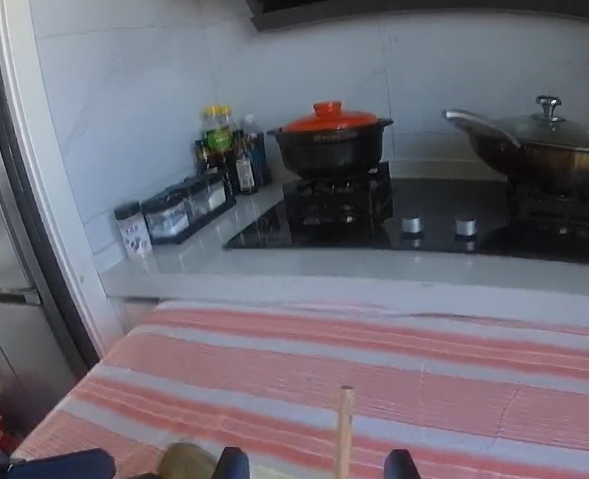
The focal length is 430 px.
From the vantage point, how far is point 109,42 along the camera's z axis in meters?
0.80

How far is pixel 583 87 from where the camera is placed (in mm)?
799

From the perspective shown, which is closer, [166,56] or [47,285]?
[47,285]

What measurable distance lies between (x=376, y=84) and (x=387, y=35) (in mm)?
135

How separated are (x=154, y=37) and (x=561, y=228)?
3.170 feet

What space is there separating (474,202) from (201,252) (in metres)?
0.54

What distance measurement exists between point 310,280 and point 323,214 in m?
0.23

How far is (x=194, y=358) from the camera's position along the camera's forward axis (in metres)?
0.55

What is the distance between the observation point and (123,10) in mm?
819

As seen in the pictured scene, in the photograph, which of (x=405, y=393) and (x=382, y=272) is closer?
(x=405, y=393)

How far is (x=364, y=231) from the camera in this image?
72.4cm

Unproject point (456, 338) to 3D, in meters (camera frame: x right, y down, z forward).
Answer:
(0.205, 0.118, 0.495)

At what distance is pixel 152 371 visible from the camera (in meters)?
0.54

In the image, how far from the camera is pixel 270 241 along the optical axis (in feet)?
2.46

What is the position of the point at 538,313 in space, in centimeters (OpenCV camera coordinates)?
(31.8, 8.2, 48.3)

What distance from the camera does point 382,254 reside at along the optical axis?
63.3cm

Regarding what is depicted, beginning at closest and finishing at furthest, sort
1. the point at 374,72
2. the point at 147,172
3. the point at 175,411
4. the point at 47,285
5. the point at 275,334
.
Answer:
the point at 175,411, the point at 275,334, the point at 47,285, the point at 147,172, the point at 374,72

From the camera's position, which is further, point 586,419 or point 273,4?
point 273,4

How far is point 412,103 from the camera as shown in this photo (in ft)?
3.28

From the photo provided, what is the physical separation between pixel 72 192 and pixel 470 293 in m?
0.70

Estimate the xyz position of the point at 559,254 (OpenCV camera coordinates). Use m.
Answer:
(0.395, 0.001, 0.551)

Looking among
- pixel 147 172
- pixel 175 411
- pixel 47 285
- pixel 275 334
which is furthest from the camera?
pixel 147 172
